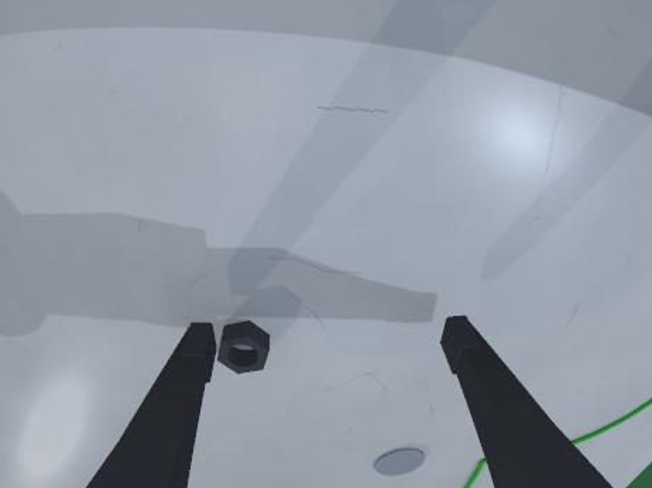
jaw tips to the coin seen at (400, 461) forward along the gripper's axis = 7mm
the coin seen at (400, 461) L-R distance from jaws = right: 38mm
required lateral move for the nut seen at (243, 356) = left
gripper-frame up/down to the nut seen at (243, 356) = down: 15mm
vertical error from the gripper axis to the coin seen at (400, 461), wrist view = down: 96mm
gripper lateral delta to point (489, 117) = right: 45mm
